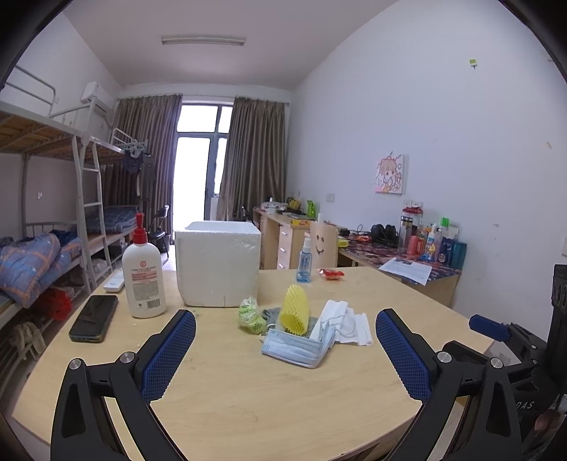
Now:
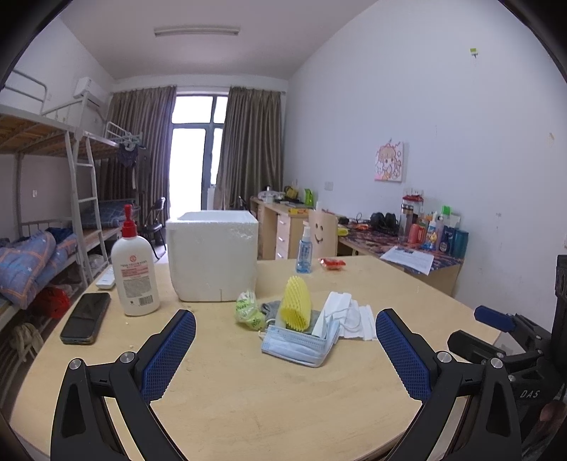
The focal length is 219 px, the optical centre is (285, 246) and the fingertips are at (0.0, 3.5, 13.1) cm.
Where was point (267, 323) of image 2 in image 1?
[267, 327]
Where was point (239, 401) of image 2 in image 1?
[239, 397]
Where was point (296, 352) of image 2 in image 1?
[294, 353]
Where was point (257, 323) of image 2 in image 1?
[258, 327]
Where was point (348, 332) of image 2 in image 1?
[344, 337]
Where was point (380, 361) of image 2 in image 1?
[373, 364]
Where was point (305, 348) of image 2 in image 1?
[302, 350]
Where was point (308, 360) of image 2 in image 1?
[304, 361]
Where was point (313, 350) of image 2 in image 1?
[309, 352]
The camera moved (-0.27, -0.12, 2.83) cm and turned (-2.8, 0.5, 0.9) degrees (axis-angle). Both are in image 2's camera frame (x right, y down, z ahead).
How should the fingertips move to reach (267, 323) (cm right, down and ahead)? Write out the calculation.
Same point in image 1: (267, 327)
Lens distortion: small
Without the rotation = (267, 327) rotated by (2.8, -0.5, -0.9) degrees = (267, 315)
Parallax in y = 315 − 323 = -8 px, too small to triangulate
Estimated depth ≈ 35.2 cm
Right of the camera ≈ -3.1 cm
Down from the camera ≈ 12.9 cm
From the fingertips = (right, down, depth) − fingertips = (-3.1, 12.9, 35.2) − (0.0, 3.5, 13.1) = (-3.1, 9.4, 22.1) cm
Between the fingers? no
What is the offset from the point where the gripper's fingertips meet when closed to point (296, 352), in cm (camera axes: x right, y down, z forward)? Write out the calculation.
Same point in image 1: (294, 353)
Lens distortion: too large to triangulate
Estimated depth ≈ 27.5 cm
Right of the camera ≈ 1.6 cm
Down from the camera ≈ 14.4 cm
From the fingertips = (right, down, depth) − fingertips = (1.6, 14.4, 27.5) − (0.0, 3.5, 13.1) = (1.6, 10.9, 14.4) cm
Between the fingers? no
